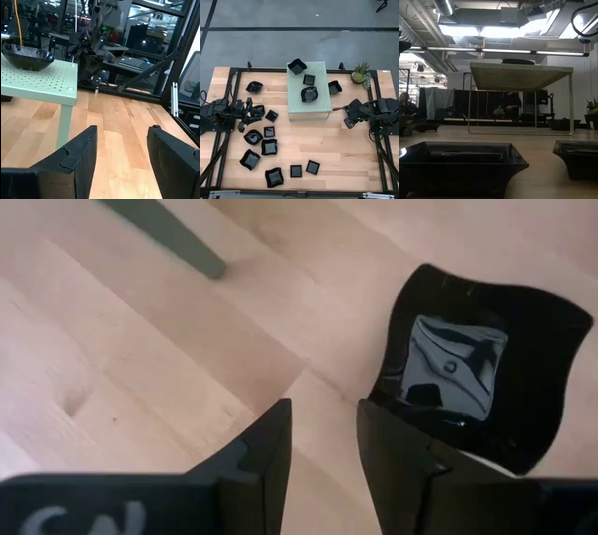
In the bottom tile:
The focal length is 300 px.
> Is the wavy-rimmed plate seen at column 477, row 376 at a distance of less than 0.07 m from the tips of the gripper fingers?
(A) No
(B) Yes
A
